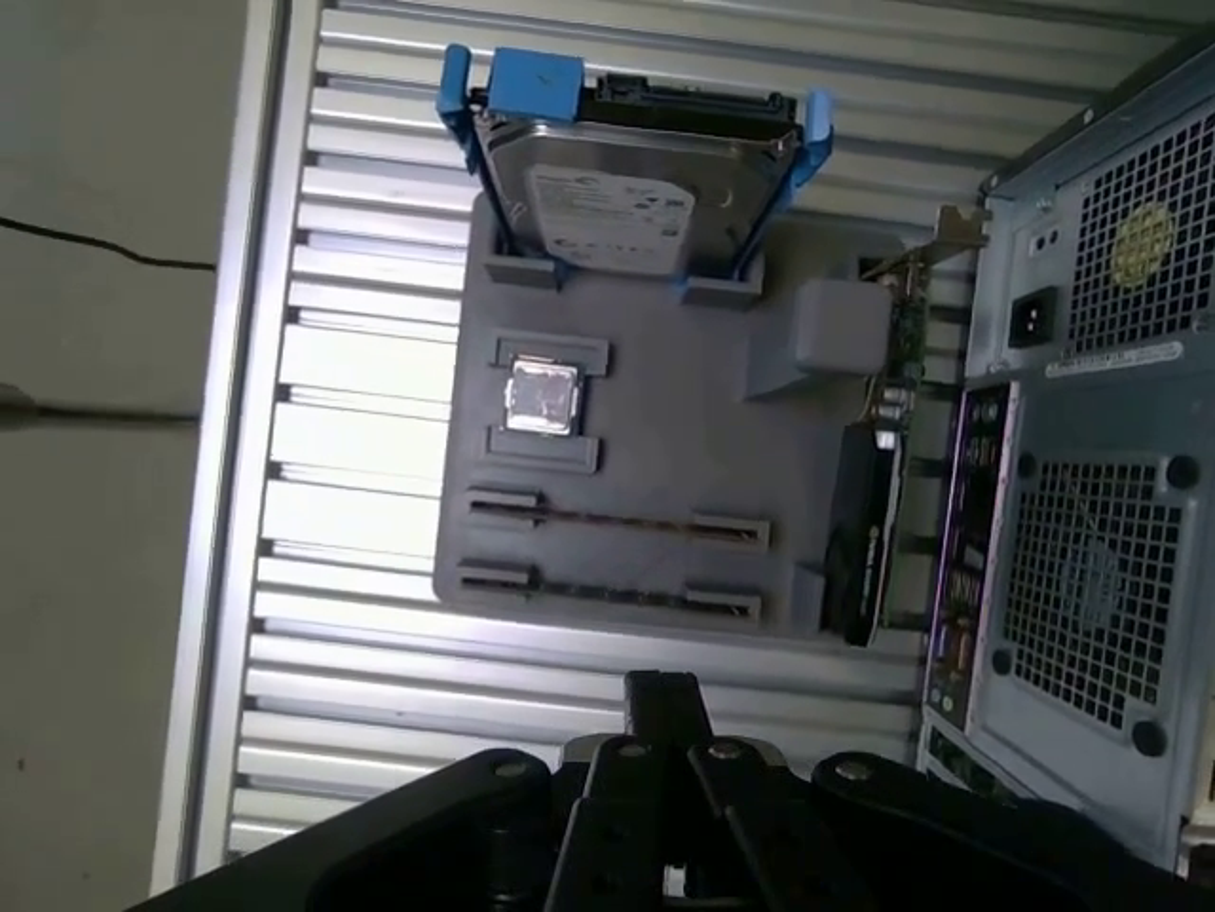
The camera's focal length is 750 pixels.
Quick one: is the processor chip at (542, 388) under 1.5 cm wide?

no

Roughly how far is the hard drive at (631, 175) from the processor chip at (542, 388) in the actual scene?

~13 cm

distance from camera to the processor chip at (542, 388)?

~36 cm

